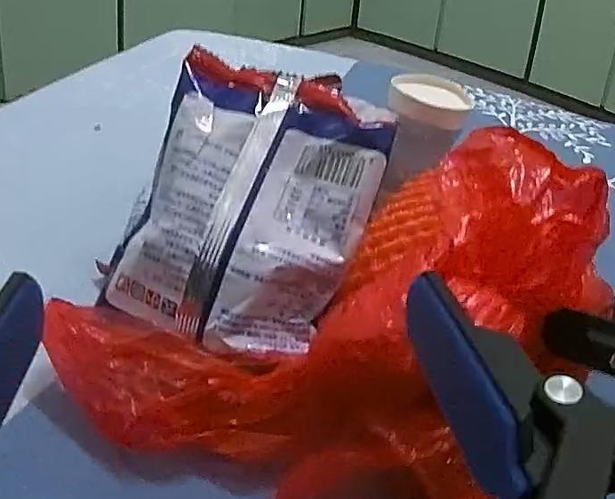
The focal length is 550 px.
Input: Which of these is closer to the viewer: the spot at x=556, y=112 or the paper cup near x=427, y=119?
Output: paper cup near x=427, y=119
Input: Which has the larger distance to the camera, the spot at x=249, y=337 or the crumpled red plastic bag near x=365, y=359?
Output: spot at x=249, y=337
Input: Give the depth of the spot at x=75, y=141 relative to the camera. In millimetres, please. Just the number.
Output: 355
Input: By how much does the camera's distance to the spot at x=44, y=292 exceed its distance to the spot at x=116, y=357 (millimetres)? Just the number.
Output: 65
Input: Checking: how far is the paper cup near x=427, y=119 from the crumpled red plastic bag near x=365, y=359 (millimetres)? Just the number.
Output: 176
Input: Can you tell how far the spot at x=181, y=452 is from the camera (millimetres)? Just the number.
Output: 180
